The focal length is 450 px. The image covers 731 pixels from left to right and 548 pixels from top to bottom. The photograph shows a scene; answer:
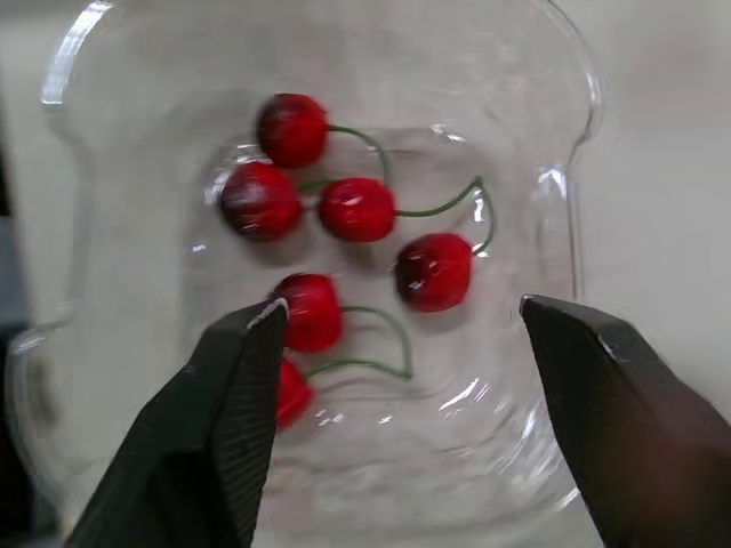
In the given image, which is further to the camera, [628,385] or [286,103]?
[286,103]

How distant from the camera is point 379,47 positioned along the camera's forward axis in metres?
0.204

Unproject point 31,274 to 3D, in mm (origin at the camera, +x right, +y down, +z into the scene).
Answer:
(-145, 1, 190)

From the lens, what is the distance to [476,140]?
190 millimetres

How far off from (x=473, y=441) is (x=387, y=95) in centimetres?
15.1

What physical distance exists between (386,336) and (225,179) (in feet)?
0.317

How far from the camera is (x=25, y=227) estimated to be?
193 mm

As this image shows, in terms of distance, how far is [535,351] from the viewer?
3.79 inches

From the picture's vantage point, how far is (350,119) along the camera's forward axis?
0.644 ft

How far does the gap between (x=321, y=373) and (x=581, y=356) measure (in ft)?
0.410

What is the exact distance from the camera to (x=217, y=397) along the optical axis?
0.063 metres

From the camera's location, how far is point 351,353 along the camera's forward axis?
185 millimetres

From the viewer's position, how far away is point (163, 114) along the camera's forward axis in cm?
19.6

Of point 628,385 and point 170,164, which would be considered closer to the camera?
point 628,385

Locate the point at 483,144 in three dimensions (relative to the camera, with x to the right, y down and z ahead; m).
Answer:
(0.049, -0.054, 0.190)

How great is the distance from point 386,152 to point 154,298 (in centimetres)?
11.7

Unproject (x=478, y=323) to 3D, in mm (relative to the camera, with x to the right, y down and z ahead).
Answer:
(45, 21, 187)

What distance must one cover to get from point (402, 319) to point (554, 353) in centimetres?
10.3

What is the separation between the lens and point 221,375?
66 mm
